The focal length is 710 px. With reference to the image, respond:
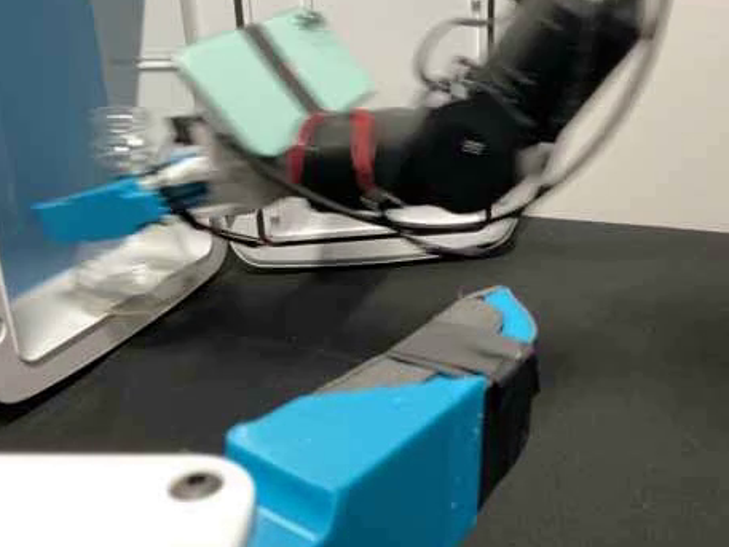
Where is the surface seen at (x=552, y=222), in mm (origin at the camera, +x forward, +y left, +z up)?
(762, -204, 55)

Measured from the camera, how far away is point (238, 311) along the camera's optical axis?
584 millimetres

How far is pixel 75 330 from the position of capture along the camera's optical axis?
50.0 centimetres

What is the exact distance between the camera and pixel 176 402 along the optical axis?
1.509 feet

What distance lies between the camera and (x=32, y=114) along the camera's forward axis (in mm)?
565

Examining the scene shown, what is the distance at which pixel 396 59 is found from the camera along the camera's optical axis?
61.2 centimetres

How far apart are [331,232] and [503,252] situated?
0.168 meters

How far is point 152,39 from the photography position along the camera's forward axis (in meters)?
0.583

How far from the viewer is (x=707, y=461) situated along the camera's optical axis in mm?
376

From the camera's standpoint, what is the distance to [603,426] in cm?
41.0

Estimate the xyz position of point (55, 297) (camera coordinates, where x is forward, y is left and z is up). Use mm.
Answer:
(558, 233, -17)

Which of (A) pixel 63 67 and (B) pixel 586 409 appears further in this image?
(A) pixel 63 67

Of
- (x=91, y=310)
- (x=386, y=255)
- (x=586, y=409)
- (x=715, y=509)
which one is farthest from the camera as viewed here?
(x=386, y=255)

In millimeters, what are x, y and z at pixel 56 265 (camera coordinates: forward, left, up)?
(591, 247, 7)

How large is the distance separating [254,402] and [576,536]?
21.0 centimetres

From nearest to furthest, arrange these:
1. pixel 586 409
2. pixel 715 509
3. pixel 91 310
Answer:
pixel 715 509
pixel 586 409
pixel 91 310

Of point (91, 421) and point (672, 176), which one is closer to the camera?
point (91, 421)

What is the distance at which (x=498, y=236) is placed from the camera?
0.675m

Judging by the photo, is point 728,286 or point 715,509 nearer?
point 715,509

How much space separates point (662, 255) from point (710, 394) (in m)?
0.244

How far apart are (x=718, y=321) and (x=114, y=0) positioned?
530 millimetres

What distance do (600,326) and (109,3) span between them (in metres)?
0.461

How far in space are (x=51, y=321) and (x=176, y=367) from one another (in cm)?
9.6
